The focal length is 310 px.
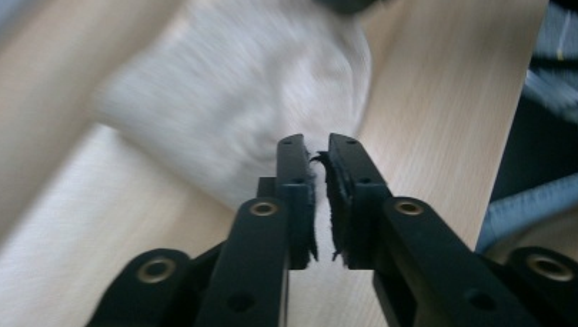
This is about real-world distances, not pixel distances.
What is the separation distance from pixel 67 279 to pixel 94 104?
0.223 ft

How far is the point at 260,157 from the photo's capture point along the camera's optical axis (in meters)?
0.12

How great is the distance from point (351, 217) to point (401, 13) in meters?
0.15

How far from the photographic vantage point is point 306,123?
132 millimetres

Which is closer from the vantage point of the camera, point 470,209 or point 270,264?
point 270,264

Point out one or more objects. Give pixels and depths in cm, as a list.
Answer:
- sock (236, 94): 12.1 cm

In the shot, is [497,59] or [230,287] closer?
[230,287]

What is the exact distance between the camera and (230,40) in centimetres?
13.4

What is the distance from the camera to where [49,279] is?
0.366 feet

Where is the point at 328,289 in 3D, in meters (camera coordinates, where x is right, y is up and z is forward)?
(0.018, -0.055, 0.134)

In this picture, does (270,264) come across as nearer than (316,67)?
Yes

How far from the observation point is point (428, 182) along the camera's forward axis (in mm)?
159

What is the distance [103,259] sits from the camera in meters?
0.12

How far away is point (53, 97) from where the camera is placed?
12.5cm

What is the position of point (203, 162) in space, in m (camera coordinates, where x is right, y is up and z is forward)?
(-0.029, 0.000, 0.107)

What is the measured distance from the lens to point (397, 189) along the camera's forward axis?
0.15m

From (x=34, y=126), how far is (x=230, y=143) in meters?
0.08

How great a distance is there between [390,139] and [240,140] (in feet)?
0.27
